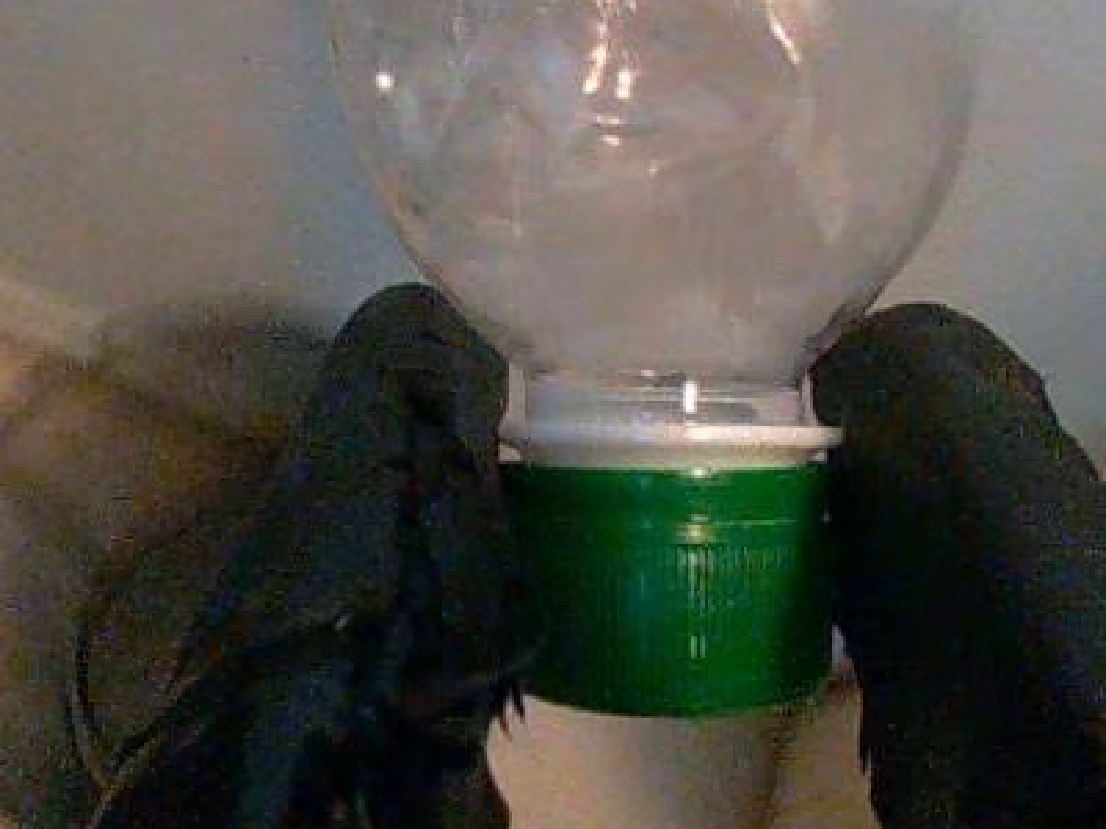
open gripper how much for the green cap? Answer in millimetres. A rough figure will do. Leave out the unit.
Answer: 21
